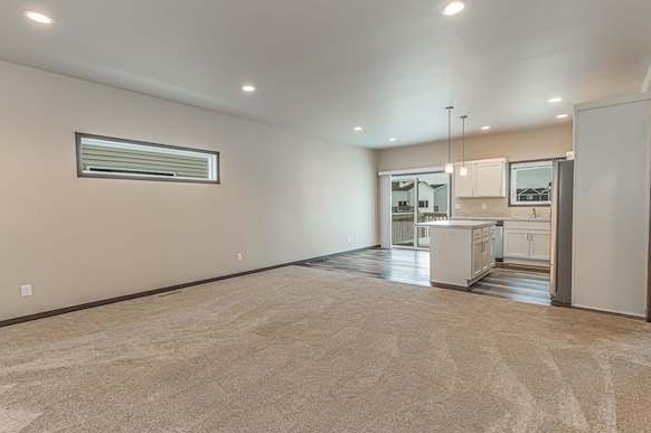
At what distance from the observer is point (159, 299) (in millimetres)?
4388

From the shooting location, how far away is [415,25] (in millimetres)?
2853

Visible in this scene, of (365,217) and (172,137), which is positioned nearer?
(172,137)

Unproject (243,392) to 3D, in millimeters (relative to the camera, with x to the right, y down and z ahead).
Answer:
(-554, 1181, 2169)

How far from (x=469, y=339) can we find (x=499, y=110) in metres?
4.11

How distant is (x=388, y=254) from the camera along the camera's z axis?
323 inches

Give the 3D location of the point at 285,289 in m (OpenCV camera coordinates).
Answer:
(-0.60, 1.09, 4.86)

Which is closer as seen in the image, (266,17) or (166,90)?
(266,17)

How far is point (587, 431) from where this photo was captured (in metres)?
1.77

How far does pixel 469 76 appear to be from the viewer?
158 inches

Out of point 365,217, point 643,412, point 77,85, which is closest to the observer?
point 643,412

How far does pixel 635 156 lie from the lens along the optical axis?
348 cm

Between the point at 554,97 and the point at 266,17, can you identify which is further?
the point at 554,97

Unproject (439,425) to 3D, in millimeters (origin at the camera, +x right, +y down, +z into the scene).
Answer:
(635, 1173, 1822)

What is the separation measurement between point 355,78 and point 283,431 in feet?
12.2

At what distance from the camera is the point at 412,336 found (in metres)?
3.09

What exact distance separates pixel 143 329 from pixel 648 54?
6025 mm

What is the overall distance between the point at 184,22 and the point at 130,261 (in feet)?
10.4

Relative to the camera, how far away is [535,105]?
206 inches

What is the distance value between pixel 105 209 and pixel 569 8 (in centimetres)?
529

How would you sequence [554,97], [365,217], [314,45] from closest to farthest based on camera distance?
[314,45] → [554,97] → [365,217]

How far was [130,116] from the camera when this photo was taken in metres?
4.42

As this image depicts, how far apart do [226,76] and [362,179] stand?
546cm
